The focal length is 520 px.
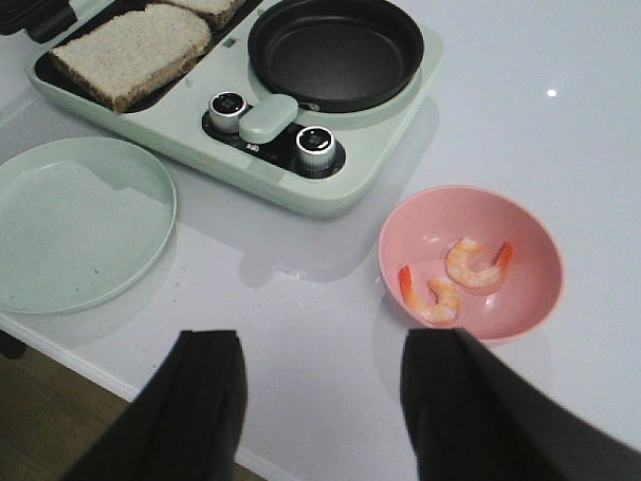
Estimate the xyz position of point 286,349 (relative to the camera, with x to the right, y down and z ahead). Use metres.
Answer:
(-0.027, 0.085, 0.406)

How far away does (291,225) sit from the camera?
0.468 metres

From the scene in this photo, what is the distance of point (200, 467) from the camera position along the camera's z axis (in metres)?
0.078

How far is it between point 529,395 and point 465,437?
13 mm

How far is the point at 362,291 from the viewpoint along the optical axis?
43.5cm

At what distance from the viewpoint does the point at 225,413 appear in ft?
0.319

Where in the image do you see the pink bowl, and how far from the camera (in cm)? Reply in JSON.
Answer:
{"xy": [535, 294], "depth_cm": 39.4}

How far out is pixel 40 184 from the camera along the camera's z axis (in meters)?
0.482

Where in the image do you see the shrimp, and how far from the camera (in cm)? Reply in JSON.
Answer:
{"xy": [456, 271], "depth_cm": 43.0}

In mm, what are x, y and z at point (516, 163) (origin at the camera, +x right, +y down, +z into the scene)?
(192, -76, 515)

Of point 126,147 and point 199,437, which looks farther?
point 126,147

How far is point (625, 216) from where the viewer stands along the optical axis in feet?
1.584

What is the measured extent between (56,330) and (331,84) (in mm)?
318

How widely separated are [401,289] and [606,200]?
228 millimetres

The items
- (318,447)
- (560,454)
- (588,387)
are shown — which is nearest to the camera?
(560,454)

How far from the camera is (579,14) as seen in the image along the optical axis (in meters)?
0.651

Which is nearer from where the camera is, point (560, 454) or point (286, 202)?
point (560, 454)

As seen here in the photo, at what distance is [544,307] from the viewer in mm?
374

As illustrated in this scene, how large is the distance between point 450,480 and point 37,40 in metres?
0.571
